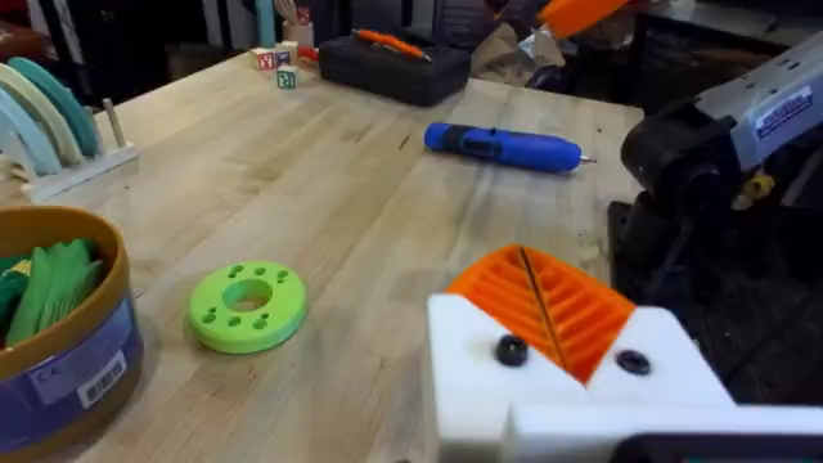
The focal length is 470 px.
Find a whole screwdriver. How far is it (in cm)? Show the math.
Pixel: (500, 147)
Endpoints: (425, 138), (582, 158)
Size in pixels = √((582 − 425)² + (158 − 138)²) = 158 px
Physical size ≈ 20.4 cm
Distance = focal length × physical size / size in pixels = 470 × 20.4 / 158 = 60.7 cm
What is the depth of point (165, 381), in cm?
32.2
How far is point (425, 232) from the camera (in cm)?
48.9
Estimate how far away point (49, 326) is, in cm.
25.0
